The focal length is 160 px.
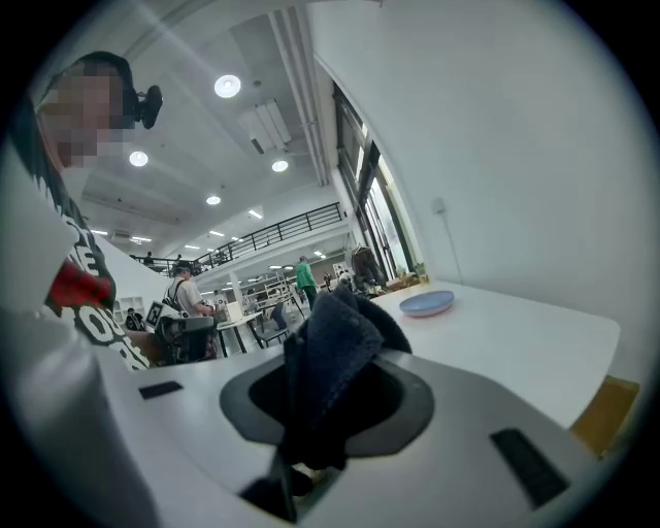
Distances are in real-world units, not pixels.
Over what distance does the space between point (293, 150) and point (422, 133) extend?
4.516 m

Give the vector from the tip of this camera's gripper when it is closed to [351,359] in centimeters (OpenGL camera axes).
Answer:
(1.8, -0.3, 2.4)

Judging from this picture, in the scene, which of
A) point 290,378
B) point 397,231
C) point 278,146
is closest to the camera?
point 290,378

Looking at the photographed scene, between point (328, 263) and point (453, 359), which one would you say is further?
point (328, 263)

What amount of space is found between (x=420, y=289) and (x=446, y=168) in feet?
2.617

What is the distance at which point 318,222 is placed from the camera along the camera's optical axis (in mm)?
5356

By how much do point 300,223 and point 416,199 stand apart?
15.715ft

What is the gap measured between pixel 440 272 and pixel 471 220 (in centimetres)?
52.0

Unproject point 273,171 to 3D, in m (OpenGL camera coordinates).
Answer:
(-1.890, 2.978, -4.363)

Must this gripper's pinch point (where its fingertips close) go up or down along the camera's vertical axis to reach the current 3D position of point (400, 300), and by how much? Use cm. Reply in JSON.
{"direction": "down", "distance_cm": 17.9}

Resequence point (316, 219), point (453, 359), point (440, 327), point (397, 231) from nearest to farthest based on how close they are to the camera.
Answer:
point (453, 359), point (440, 327), point (397, 231), point (316, 219)

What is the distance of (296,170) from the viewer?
15.339ft

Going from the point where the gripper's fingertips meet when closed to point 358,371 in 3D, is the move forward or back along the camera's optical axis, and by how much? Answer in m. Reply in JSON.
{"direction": "back", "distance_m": 0.029}

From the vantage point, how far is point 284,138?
134.74 inches

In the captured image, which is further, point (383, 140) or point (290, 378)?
point (383, 140)

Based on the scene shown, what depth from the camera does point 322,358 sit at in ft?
0.286

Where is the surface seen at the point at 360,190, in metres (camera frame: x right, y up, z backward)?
(0.590, 1.591, -3.106)

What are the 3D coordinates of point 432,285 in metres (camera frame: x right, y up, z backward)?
(0.722, -0.149, -1.007)

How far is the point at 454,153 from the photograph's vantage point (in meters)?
0.559

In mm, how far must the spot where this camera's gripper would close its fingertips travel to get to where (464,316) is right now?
640

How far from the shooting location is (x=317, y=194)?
5.404 m

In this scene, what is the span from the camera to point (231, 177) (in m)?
3.873

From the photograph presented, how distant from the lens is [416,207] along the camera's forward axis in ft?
3.672

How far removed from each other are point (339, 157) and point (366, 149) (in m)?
2.544

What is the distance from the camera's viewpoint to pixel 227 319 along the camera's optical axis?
68.04 inches

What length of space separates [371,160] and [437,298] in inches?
91.82

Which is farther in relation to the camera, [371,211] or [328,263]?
[328,263]
